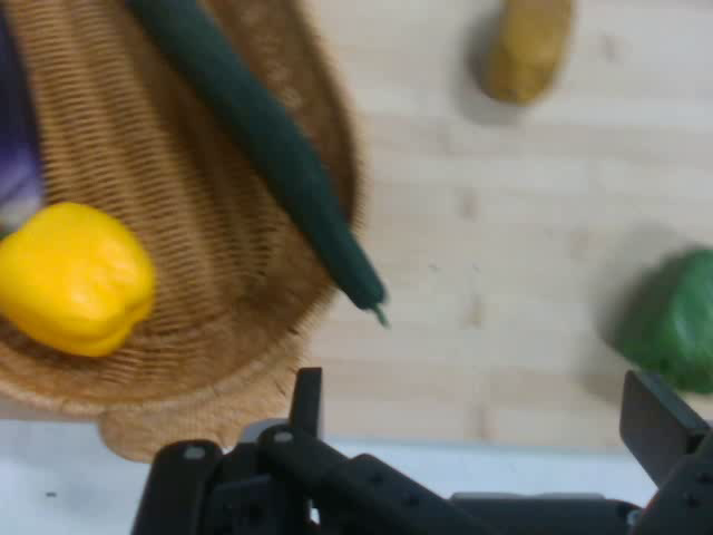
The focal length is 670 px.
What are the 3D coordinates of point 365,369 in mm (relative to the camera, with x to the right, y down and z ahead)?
(5, 64, 419)

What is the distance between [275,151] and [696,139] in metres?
0.296

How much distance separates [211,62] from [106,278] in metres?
0.142

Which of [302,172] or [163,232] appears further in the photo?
[163,232]

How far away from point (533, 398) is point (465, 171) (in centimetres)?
15.5

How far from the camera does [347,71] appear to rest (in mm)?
464

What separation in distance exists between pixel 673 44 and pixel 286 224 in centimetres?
30.8

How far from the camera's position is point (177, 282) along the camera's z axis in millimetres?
417

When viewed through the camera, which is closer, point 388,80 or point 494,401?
point 494,401

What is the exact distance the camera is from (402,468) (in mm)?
407

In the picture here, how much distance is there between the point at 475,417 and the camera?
41.7 cm

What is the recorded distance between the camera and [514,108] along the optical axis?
46.7 centimetres

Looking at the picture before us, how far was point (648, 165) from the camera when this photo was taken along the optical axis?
46.5cm

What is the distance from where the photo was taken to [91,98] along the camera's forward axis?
17.35 inches

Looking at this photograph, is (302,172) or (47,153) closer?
(302,172)

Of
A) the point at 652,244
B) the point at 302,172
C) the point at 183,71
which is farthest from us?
the point at 652,244

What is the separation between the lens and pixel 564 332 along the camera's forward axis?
434 mm

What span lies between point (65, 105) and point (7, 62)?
4.3 centimetres

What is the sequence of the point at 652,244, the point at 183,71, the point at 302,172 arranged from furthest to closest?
1. the point at 652,244
2. the point at 183,71
3. the point at 302,172

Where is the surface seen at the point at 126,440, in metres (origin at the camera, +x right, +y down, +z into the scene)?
(-0.132, 0.100, 0.389)

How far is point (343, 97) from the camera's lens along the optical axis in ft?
1.267

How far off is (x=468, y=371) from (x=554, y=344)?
5.9 cm

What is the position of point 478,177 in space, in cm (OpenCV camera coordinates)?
(8.2, -6.0, 45.4)
